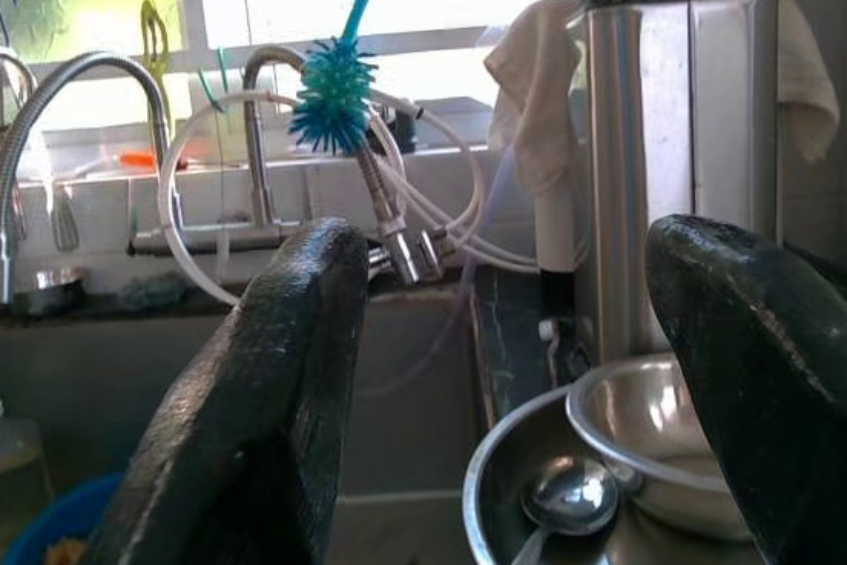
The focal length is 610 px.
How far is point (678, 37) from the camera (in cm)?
34.3
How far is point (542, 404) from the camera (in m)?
0.316
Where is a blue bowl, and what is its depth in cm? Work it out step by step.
Location: (72, 515)
Edges: (50, 506), (71, 536)
Span in pixels = sqrt((71 - 50)^2 + (536 - 506)^2) = 37 px
Real span ≈ 3.6 cm
Depth = focal length * real span / span in pixels = 610 * 3.6 / 37 = 59.4 cm
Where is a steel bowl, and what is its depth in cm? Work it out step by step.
Location: (632, 409)
Edges: (611, 362), (681, 529)
Span in pixels = sqrt((681 - 611)^2 + (529 - 362)^2) = 181 px
Real span ≈ 8.9 cm
Depth = focal length * real span / span in pixels = 610 * 8.9 / 181 = 30.0 cm
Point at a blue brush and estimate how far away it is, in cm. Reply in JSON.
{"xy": [332, 112], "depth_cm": 46.2}
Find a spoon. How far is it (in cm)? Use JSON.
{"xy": [571, 499], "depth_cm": 27.6}
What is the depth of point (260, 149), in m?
0.615
